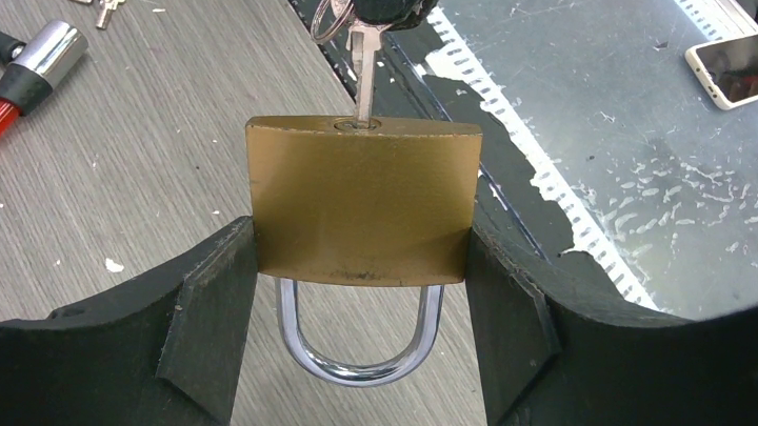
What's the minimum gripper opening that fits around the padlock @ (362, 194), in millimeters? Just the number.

65

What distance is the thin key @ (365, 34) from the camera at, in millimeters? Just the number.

116

